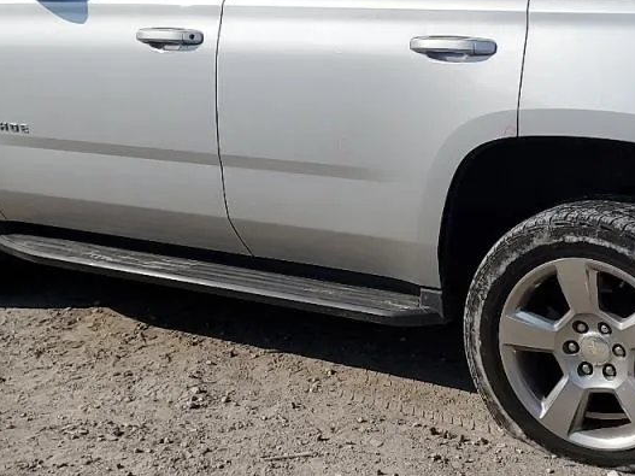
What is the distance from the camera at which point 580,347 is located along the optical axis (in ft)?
11.6

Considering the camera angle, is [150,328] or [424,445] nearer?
[424,445]

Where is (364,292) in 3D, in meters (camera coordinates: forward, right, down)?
(3.99, 0.16, 0.18)

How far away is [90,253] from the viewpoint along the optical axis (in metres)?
4.62

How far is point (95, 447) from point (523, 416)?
4.36 ft

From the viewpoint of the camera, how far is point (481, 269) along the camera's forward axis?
367 cm

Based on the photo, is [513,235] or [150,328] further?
[150,328]

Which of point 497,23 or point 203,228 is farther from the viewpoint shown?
point 203,228

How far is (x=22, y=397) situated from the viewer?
14.2 feet

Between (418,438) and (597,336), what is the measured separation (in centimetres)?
72

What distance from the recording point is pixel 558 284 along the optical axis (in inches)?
141

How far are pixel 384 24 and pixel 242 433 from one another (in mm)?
1377

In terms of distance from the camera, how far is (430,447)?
12.6ft

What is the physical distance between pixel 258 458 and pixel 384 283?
0.70 metres

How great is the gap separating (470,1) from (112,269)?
1.72 m

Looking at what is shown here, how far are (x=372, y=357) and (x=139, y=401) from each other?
888 mm

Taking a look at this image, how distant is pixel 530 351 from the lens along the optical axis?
367cm

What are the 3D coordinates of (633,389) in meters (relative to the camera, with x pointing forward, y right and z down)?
(3.47, 0.91, 0.44)

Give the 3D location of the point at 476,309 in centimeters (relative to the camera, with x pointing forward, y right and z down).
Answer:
(368, 48, 21)

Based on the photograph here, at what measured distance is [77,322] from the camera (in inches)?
199

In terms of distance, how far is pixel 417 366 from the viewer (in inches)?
177
